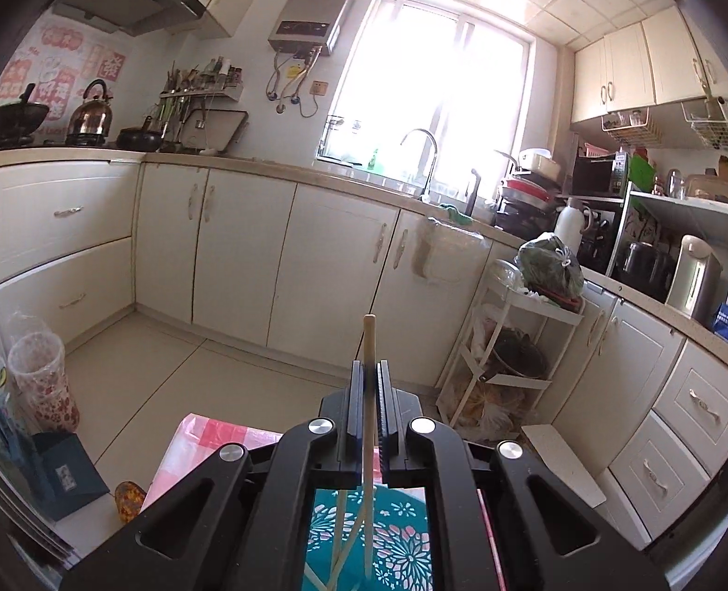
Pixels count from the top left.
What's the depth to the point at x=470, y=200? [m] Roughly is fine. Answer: Approx. 1.32 m.
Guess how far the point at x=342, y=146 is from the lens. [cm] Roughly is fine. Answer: Approx. 141 cm.
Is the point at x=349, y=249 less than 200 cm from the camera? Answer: Yes.
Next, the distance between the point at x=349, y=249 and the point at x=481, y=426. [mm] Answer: Approx. 797 mm.
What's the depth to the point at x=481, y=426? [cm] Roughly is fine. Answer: Approx. 89 cm.
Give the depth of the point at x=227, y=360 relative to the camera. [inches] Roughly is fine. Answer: Approx. 42 in.
